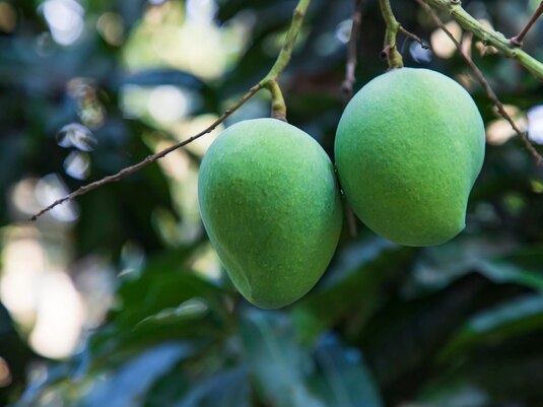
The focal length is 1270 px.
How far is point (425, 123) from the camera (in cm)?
68.6
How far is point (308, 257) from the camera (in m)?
0.683
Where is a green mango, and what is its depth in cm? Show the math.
Location: (269, 208)
Edges: (257, 119), (285, 303)
Apparent span = sqrt((285 - 257)^2 + (303 - 119)^2) = 186 px
Actual span ≈ 10.0 cm
Depth = focal length * actual span / apparent span = 1270 * 10.0 / 186 = 68.3 cm
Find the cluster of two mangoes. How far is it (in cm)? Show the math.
Location: (376, 179)
Edges: (209, 238), (481, 120)
Apparent span = sqrt((481 - 209)^2 + (238 - 120)^2) = 296 px
Actual span ≈ 16.0 cm
Depth = focal length * actual span / apparent span = 1270 * 16.0 / 296 = 68.6 cm
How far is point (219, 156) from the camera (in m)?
0.688
